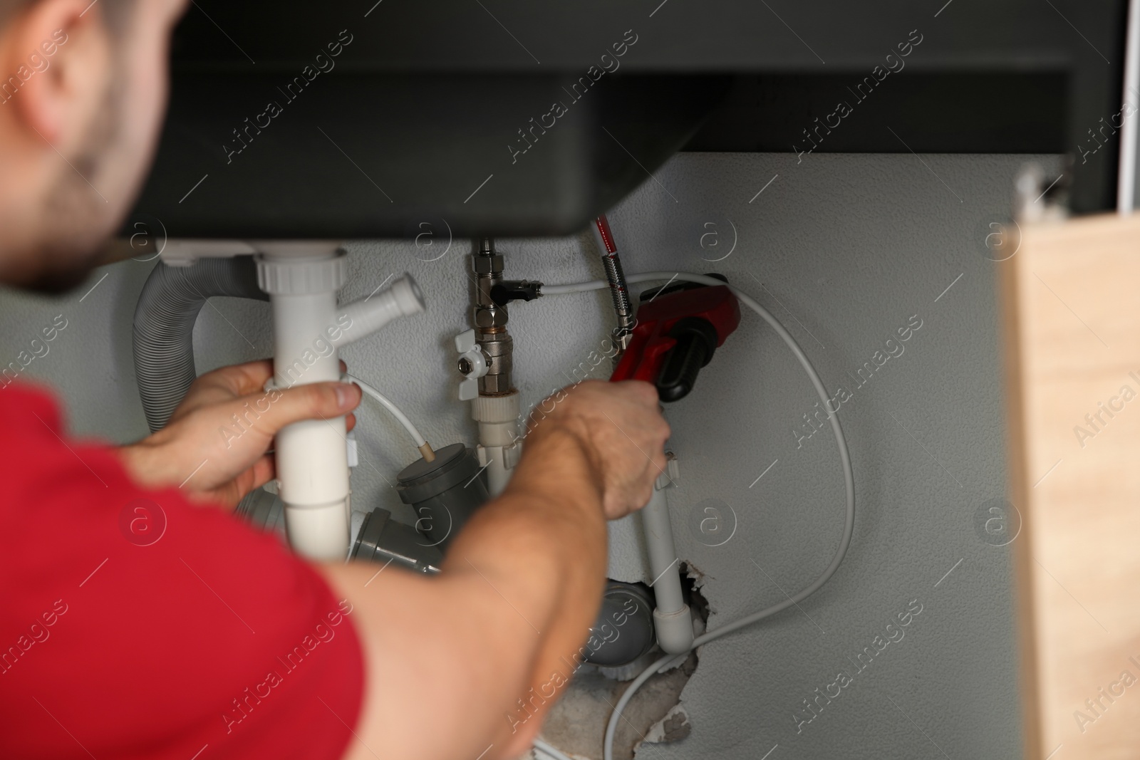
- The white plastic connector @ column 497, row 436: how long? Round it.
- 3 inches
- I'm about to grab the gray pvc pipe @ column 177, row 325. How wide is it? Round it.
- 2 inches
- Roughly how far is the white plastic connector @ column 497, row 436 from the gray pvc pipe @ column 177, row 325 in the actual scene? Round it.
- 11 inches
